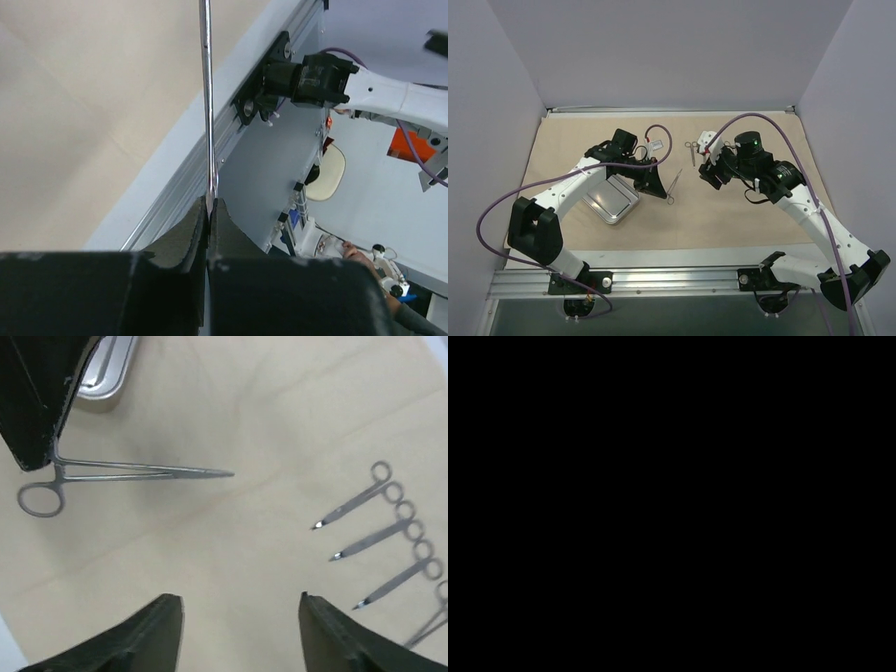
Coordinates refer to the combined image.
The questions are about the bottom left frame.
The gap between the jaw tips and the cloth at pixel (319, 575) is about 29.7 centimeters.
